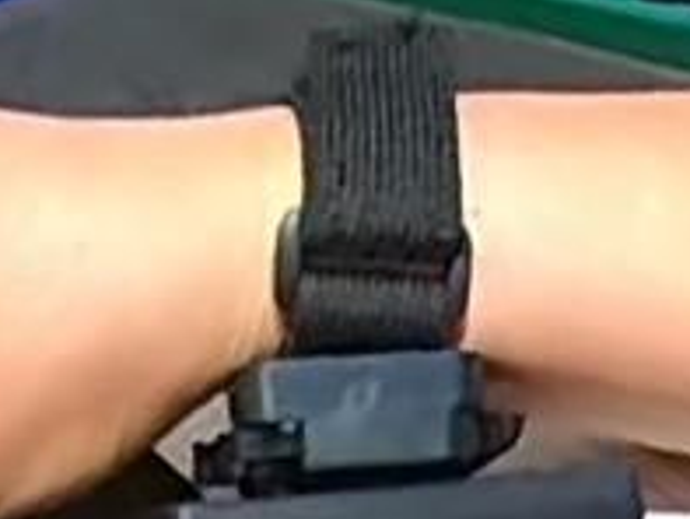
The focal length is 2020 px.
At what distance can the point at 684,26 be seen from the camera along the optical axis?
983 mm

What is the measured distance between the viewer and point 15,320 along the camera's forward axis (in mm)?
277

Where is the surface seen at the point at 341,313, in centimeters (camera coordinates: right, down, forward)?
(0.0, 0.8, 28.7)

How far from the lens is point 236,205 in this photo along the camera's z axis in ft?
0.945

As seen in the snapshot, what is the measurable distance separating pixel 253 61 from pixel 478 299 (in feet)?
0.971

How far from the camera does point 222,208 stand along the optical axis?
0.288 m

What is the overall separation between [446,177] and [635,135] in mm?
38

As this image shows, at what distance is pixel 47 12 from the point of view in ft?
1.995

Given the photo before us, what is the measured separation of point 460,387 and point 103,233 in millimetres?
55

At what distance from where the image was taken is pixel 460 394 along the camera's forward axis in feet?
0.931

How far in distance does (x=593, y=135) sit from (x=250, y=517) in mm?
81

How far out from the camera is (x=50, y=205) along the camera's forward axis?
28.4 cm

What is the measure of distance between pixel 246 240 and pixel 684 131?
0.244 feet

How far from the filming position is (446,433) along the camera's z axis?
28.2 centimetres

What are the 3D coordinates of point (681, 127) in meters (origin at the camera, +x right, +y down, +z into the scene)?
(0.052, -0.020, 0.314)

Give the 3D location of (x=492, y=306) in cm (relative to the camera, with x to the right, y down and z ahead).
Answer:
(2.1, 0.7, 29.2)

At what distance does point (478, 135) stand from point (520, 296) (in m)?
0.026

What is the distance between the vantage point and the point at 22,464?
0.924 feet
